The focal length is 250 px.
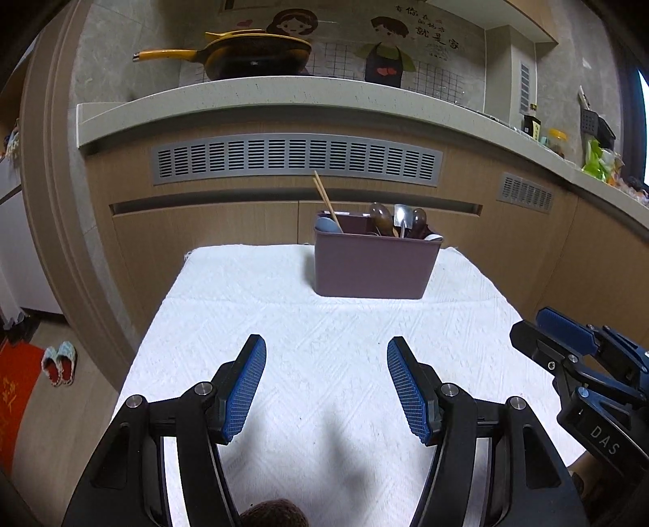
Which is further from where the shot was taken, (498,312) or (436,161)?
(436,161)

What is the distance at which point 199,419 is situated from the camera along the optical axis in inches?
2.40

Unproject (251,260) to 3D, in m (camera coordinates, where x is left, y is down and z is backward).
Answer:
(0.136, -0.026, -0.445)

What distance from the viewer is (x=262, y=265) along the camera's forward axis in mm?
434

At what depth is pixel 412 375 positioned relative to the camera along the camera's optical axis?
3.42 inches

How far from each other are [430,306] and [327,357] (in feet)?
0.626

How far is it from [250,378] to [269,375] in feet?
0.557

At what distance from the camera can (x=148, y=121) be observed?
303 mm

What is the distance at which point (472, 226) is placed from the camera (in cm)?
53.5

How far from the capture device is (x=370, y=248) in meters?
0.330

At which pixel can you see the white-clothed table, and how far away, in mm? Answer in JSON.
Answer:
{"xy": [284, 324], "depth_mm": 317}

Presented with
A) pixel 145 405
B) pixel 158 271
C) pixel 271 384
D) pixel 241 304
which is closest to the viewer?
pixel 145 405

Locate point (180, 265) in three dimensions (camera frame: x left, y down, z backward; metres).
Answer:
(0.327, -0.020, -0.496)

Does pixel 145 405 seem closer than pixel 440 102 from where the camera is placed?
Yes

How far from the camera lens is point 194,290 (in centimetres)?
35.8

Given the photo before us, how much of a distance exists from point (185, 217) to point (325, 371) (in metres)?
0.404

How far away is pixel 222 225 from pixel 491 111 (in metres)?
1.227

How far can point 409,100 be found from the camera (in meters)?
0.353
